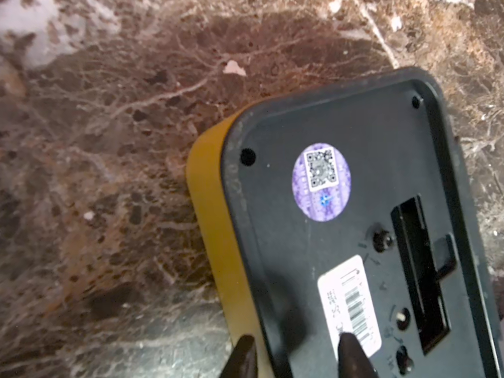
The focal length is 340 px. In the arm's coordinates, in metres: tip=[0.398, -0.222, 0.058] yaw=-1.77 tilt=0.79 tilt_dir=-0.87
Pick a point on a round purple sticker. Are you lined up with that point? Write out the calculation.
Round purple sticker: pixel (321, 170)
Going straight down, the gripper lands at: (294, 351)
Offset right in the image ~ 0.012 m
Offset up in the image ~ 0.048 m
Image right, in the arm's axes = (cos(yaw), sin(yaw)) = (cos(-1.77), sin(-1.77)) = (-0.198, -0.980)
Image up, in the arm's axes = (-sin(yaw), cos(yaw)) = (0.980, -0.198)
Move = offset right * image right + offset up * image up = 0.012 * (-0.198, -0.980) + 0.048 * (0.980, -0.198) = (0.045, -0.021) m
New position = tip + move = (0.398, -0.222) + (0.045, -0.021) = (0.443, -0.243) m
Distance to move = sqrt(0.045**2 + (-0.021)**2) = 0.050 m
Lined up (within 0.02 m)? 0.050 >= 0.02, so no
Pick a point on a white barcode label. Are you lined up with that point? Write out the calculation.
White barcode label: pixel (341, 285)
Going straight down, the gripper lands at: (294, 351)
Offset right in the image ~ 0.020 m
Offset up in the image ~ 0.013 m
Image right, in the arm's axes = (cos(yaw), sin(yaw)) = (cos(-1.77), sin(-1.77)) = (-0.198, -0.980)
Image up, in the arm's axes = (-sin(yaw), cos(yaw)) = (0.980, -0.198)
Move = offset right * image right + offset up * image up = 0.020 * (-0.198, -0.980) + 0.013 * (0.980, -0.198) = (0.009, -0.022) m
New position = tip + move = (0.398, -0.222) + (0.009, -0.022) = (0.407, -0.244) m
Distance to move = sqrt(0.009**2 + (-0.022)**2) = 0.024 m
Lined up (within 0.02 m)? 0.024 >= 0.02, so no
